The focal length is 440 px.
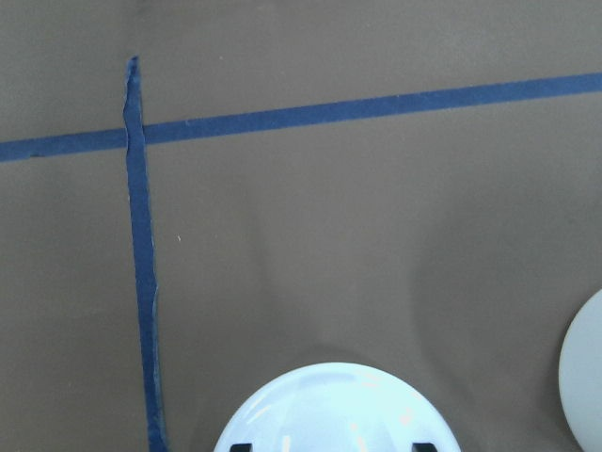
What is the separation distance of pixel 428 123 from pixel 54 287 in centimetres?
19.3

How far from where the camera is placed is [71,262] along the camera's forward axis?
20.3cm

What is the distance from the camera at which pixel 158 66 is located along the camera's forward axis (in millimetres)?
215

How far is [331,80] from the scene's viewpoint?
0.214 metres

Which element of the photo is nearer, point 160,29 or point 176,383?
point 176,383

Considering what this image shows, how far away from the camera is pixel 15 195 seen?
20.7cm

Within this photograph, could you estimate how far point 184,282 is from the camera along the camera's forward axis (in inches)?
7.96

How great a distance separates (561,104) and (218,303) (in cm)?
19.1

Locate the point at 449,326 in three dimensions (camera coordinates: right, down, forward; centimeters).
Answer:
(6.8, 4.5, 20.0)

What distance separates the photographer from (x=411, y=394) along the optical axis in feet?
0.621

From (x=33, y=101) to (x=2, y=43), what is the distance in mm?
35

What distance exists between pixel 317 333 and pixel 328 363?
1.5 cm

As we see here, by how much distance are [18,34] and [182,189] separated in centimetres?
11.6

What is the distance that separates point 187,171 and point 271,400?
11.1cm

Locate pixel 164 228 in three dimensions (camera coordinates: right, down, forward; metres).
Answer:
(-0.064, 0.000, 0.205)

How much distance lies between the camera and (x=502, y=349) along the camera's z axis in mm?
199

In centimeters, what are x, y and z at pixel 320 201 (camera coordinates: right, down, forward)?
(0.9, -1.2, 20.7)

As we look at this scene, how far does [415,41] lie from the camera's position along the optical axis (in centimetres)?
21.7

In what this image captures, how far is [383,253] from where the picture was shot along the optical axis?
0.669 ft
